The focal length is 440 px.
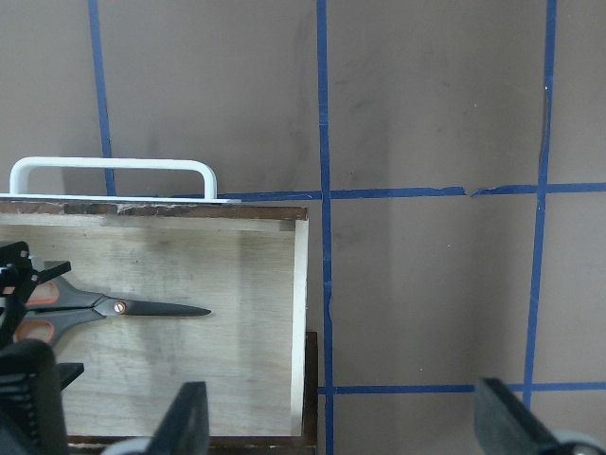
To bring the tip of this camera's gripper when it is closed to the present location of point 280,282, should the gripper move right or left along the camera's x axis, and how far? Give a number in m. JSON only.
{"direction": "left", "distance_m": 0.036}

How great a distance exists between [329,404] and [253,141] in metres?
0.328

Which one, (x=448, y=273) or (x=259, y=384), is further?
(x=448, y=273)

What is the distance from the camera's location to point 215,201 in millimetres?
341

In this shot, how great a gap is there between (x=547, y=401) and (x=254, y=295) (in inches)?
15.59

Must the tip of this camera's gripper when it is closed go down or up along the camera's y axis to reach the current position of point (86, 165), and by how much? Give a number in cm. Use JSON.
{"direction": "up", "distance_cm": 10.8}

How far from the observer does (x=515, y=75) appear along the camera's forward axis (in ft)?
1.518

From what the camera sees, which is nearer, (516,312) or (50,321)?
(50,321)

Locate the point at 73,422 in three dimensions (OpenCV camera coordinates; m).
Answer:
(-0.221, 0.186, 0.410)

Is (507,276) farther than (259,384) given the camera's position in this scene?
Yes

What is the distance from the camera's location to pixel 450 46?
46.0cm

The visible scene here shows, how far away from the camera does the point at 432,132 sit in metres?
0.476

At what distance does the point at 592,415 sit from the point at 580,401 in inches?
0.98

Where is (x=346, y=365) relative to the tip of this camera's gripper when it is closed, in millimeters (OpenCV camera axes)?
(34, 110, 368)

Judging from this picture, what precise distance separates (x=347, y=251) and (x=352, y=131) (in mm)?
135

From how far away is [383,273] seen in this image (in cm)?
50.6

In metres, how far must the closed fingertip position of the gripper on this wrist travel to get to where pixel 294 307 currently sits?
0.197

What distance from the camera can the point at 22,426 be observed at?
0.679 ft

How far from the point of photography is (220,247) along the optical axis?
38.6cm

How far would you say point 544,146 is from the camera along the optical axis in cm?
47.5

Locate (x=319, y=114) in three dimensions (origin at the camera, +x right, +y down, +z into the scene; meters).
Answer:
(0.012, -0.120, 0.477)

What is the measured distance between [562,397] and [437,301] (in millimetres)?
198

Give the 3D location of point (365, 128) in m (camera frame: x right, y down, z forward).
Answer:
(0.062, -0.105, 0.478)

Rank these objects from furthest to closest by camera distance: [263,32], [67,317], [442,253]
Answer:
1. [442,253]
2. [263,32]
3. [67,317]

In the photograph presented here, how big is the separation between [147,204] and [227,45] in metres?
0.230

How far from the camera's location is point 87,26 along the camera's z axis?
0.469 m

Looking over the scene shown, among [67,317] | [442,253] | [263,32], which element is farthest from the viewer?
[442,253]
